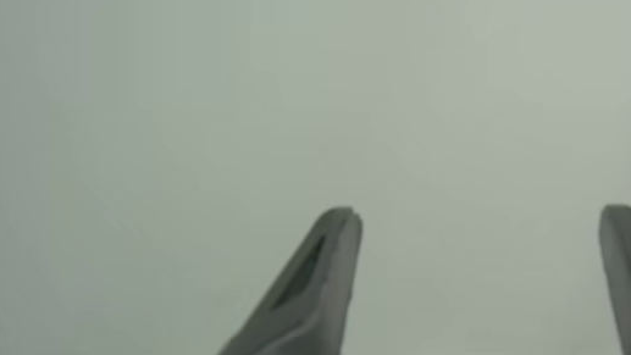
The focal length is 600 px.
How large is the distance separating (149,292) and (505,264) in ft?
1.427

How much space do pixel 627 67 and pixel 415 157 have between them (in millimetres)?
273

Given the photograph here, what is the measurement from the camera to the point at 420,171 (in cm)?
69.6

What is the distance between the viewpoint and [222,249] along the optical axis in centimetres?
74.2

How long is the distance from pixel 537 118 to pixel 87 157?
496 millimetres

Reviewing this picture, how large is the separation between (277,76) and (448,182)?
22.9 centimetres

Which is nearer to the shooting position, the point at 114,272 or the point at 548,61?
the point at 548,61

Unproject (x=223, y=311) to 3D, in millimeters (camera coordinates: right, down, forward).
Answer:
(-107, 164, 774)

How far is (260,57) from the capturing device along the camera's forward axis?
0.653 meters

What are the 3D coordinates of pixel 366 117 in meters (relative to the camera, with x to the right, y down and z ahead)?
(0.058, -0.067, 0.673)

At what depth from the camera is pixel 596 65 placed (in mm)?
637

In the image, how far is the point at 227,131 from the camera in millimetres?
685

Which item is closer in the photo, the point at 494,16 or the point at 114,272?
the point at 494,16

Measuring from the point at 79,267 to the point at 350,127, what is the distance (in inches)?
13.75

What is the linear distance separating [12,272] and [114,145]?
0.198 metres

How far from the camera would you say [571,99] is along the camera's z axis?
0.654 m

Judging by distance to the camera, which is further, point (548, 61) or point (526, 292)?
point (526, 292)

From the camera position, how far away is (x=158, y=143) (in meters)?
0.693

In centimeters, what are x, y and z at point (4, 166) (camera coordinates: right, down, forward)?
(-31.7, -1.2, 70.9)

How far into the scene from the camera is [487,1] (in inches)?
24.30

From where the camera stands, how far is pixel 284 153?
0.693 metres
